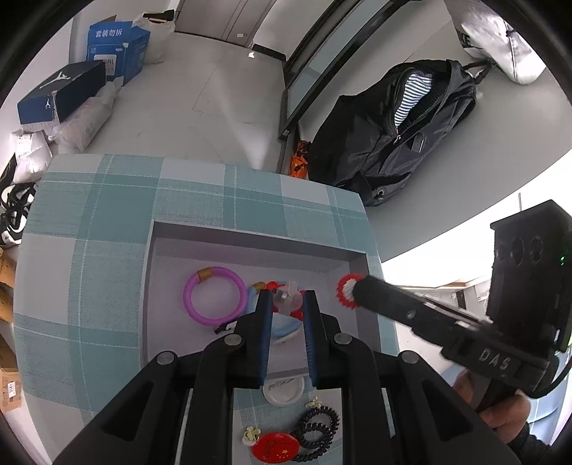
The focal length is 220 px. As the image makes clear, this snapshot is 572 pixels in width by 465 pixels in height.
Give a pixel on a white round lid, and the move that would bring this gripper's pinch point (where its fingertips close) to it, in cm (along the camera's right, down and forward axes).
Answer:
(284, 391), offset (-0.1, 10.0, 3.8)

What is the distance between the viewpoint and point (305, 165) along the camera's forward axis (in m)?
0.81

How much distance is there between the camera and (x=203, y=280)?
165mm

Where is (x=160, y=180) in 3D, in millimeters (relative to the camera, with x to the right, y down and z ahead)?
(-126, -64, 189)

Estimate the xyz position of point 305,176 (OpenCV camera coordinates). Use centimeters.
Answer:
(7.5, -25.5, 81.1)

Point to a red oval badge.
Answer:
(275,445)

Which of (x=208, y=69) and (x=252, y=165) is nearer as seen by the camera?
(x=252, y=165)

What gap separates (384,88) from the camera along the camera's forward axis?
0.25 metres

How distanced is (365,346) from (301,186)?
23.8 cm

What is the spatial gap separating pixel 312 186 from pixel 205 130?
0.76 m

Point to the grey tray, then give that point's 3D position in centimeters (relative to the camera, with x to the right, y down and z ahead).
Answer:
(247, 238), at (-2.7, -0.4, 15.3)

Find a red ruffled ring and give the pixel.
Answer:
(348,290)

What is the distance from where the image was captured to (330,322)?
0.09 metres

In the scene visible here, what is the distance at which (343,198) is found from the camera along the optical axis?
316 millimetres

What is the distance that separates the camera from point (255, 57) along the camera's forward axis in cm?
141.2

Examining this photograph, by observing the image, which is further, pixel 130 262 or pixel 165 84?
pixel 165 84

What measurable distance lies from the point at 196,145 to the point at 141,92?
1.678ft

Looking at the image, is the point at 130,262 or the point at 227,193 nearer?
the point at 130,262

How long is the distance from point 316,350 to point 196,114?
1.07m

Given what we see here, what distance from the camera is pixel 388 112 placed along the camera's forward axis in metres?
0.28

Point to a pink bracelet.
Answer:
(214, 297)

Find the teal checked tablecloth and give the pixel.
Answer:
(89, 229)

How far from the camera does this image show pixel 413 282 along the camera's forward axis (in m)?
0.77
